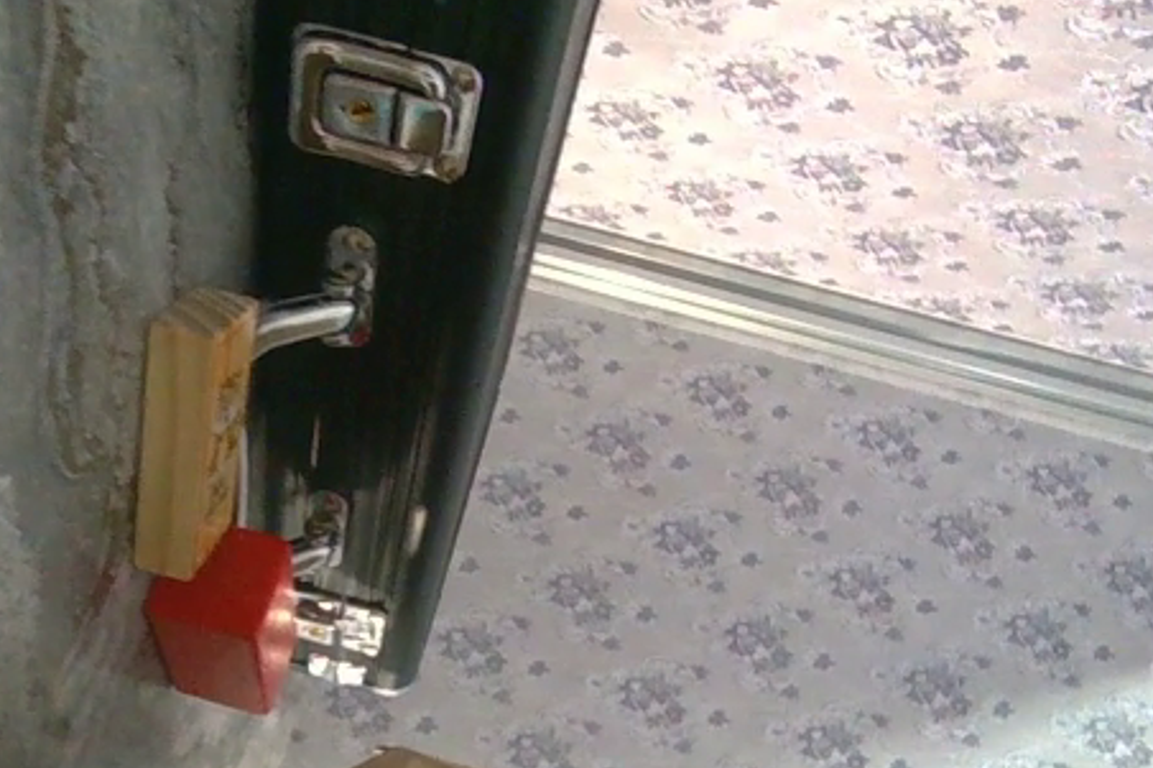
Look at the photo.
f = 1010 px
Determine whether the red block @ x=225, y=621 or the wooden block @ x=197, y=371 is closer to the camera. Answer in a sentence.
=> Between the red block @ x=225, y=621 and the wooden block @ x=197, y=371, the one more in the foreground is the wooden block.
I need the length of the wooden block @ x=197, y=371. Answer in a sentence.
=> Lengthwise, the wooden block @ x=197, y=371 comes in at around 2.6 in.
